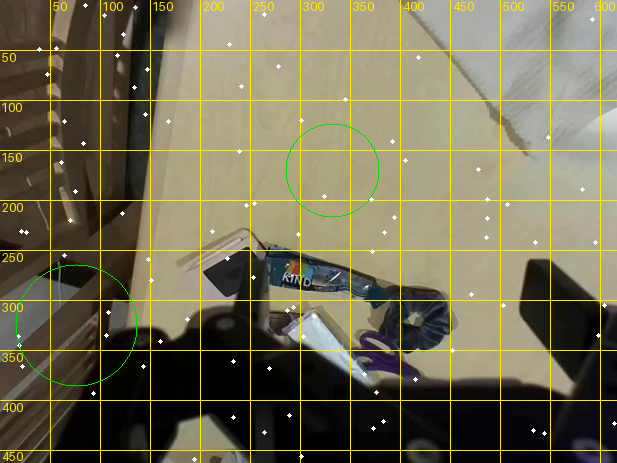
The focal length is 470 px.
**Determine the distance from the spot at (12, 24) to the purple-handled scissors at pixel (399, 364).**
121.2 cm

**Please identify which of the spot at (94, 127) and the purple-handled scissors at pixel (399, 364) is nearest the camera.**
the purple-handled scissors at pixel (399, 364)

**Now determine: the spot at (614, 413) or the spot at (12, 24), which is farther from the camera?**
the spot at (12, 24)

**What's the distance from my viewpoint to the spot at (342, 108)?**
50.0 cm

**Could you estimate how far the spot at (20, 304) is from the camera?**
148.6 cm

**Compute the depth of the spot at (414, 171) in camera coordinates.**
52.7 cm

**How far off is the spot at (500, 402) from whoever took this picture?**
9.1 cm

